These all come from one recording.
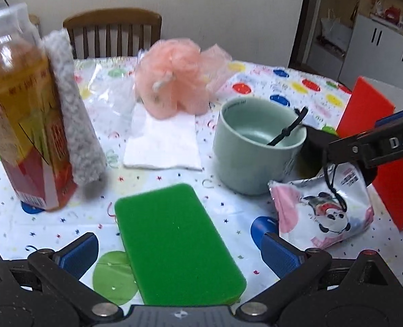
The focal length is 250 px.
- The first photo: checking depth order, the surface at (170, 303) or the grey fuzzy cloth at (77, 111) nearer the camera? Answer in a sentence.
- The surface at (170, 303) is in front.
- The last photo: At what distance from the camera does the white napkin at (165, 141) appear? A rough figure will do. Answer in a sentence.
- It's roughly 295 millimetres from the lens.
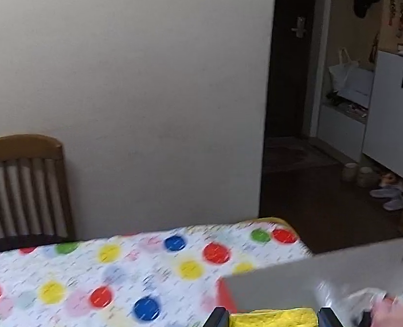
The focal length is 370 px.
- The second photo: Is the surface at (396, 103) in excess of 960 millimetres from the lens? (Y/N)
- Y
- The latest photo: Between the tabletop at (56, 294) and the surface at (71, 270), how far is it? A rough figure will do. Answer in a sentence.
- I get 53 millimetres.
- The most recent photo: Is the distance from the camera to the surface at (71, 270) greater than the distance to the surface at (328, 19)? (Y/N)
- N
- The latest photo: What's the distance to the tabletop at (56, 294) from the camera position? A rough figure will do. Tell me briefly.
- Close to 464 millimetres.
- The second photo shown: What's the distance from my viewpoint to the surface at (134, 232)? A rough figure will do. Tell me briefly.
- About 1332 millimetres.
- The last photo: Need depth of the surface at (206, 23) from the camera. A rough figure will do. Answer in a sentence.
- It's about 1124 millimetres away.
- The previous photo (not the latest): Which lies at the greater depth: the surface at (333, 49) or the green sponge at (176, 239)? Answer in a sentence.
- It would be the surface at (333, 49).
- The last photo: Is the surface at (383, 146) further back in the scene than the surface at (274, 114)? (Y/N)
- N
